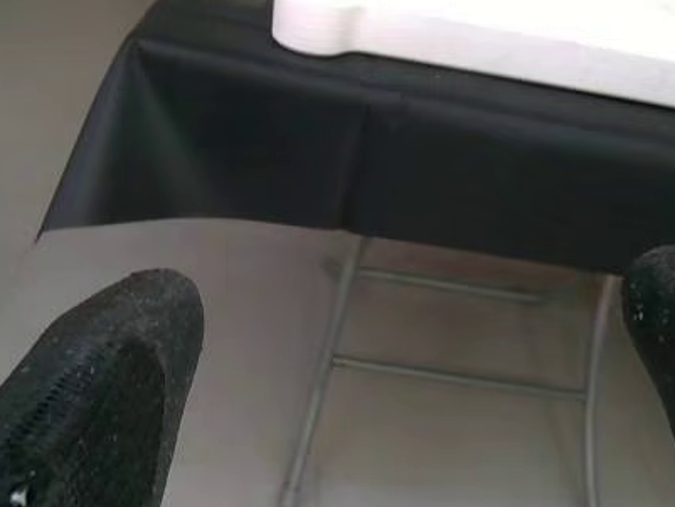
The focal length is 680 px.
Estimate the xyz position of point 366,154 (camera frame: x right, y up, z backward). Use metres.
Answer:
(0.019, 0.063, -0.428)

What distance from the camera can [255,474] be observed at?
995mm

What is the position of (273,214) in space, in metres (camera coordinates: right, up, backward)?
(-0.042, 0.026, -0.452)

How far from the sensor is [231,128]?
414mm

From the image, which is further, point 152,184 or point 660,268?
point 152,184

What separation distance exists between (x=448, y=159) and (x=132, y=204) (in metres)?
0.20

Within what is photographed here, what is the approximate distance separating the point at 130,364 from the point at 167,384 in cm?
1.0

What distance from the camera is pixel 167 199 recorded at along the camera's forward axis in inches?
16.78

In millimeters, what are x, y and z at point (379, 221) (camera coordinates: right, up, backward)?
(29, 22, -459)

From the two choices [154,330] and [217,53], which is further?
[217,53]

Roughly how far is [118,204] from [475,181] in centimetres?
22.3

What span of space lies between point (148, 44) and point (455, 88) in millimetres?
189

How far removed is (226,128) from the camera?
0.41 metres

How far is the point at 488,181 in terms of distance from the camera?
43.7 centimetres

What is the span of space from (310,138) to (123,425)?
35.8 centimetres

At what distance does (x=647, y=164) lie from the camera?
422 millimetres

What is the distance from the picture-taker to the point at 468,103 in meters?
0.42

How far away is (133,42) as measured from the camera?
1.272 ft

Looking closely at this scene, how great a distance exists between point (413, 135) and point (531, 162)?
0.257 ft

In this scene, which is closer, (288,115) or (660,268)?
(660,268)

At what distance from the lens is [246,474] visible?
993 millimetres
